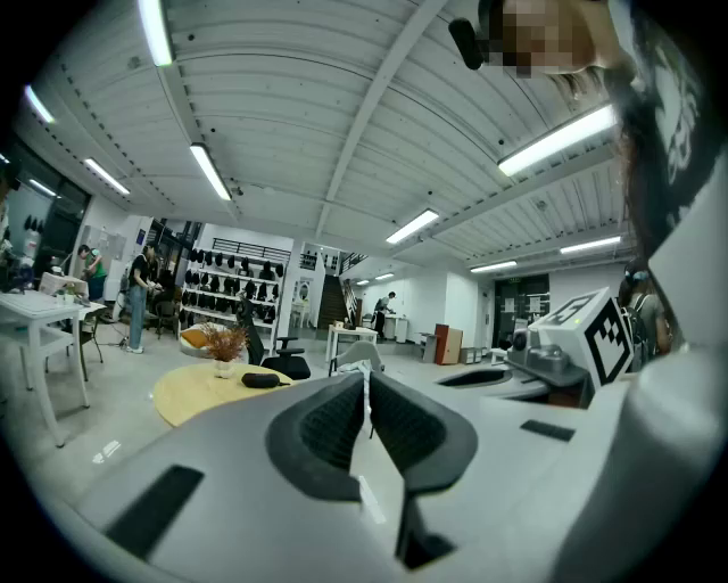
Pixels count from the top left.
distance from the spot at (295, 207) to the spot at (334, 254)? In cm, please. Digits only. 297
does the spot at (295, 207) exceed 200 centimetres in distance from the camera Yes
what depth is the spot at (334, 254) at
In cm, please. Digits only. 591
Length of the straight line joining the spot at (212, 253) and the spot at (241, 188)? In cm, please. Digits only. 135
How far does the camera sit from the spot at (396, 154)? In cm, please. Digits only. 163
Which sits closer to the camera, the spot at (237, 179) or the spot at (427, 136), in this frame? spot at (427, 136)
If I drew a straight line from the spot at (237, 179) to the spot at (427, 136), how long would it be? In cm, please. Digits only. 278
